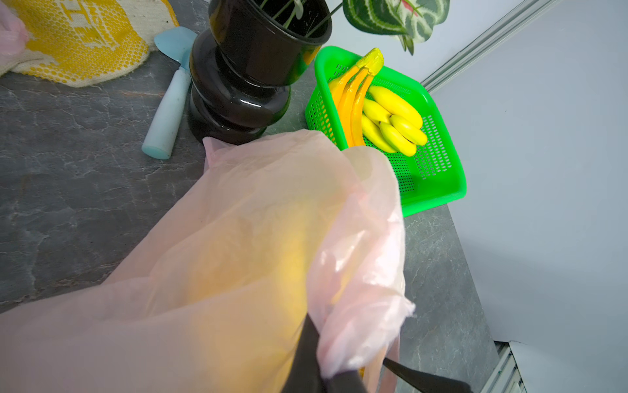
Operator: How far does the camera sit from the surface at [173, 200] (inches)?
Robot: In camera coordinates, the surface at [173, 200] has a depth of 9.4 in.
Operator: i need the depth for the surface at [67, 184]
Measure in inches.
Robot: Along the camera's viewing axis, the surface at [67, 184] is 7.7 in out.
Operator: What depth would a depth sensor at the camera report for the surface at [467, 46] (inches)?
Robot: Looking through the camera, the surface at [467, 46] is about 24.4 in away.
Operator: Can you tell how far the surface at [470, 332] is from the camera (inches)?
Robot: The distance from the camera to the surface at [470, 332] comes out to 19.5 in.
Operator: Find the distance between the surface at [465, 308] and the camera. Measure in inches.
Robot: In camera coordinates, the surface at [465, 308] has a depth of 20.2 in.
